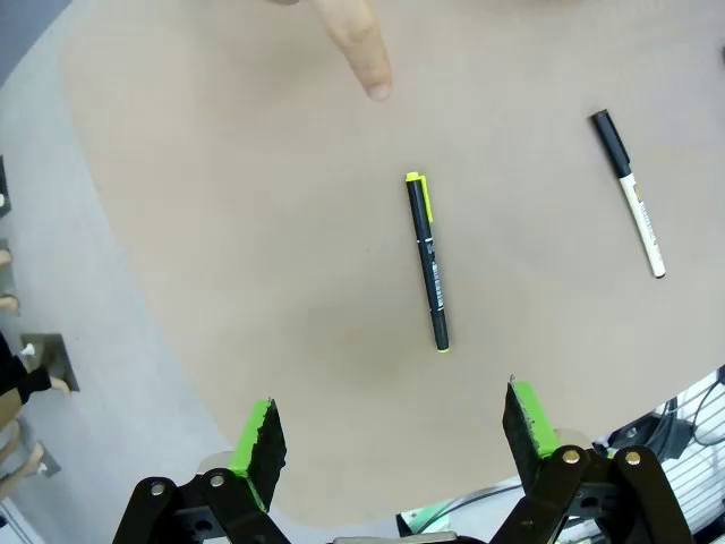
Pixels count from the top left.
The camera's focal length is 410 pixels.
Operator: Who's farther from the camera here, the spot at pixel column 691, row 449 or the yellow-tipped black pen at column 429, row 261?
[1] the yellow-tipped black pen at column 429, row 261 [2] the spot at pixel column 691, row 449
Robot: [2]
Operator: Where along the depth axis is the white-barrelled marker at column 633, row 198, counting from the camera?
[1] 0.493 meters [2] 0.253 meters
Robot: [2]
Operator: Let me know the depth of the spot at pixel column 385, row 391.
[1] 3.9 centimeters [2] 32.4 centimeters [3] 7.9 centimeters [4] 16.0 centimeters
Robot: [2]
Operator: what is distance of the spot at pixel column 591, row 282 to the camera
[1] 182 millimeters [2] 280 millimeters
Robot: [2]
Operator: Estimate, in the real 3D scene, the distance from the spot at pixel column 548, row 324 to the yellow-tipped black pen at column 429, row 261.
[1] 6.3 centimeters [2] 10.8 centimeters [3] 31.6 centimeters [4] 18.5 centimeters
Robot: [2]
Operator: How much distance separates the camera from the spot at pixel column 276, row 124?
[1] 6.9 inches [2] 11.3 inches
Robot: [2]
